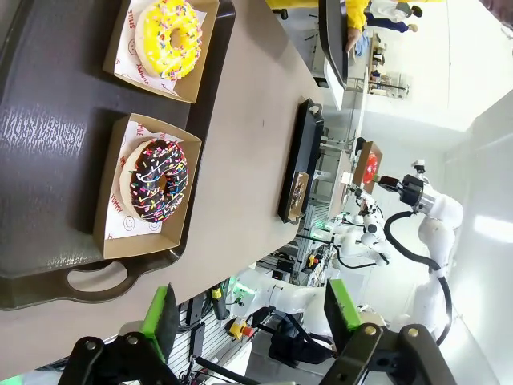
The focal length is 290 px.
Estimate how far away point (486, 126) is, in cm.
307.5
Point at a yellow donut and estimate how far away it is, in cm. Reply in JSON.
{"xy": [168, 31], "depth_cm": 25.5}
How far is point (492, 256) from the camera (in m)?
2.323
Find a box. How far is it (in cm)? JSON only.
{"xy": [136, 245], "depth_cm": 31.1}
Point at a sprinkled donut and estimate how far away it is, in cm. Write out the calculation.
Location: (155, 172)
Edge pixels: (143, 220), (163, 139)
Apparent size = sqrt((163 - 143)**2 + (220 - 139)**2) = 83 px
Actual size ~ 9.0 cm
Depth = focal length * actual size / apparent size = 290 * 9.0 / 83 = 31.4 cm
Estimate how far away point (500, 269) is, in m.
2.086
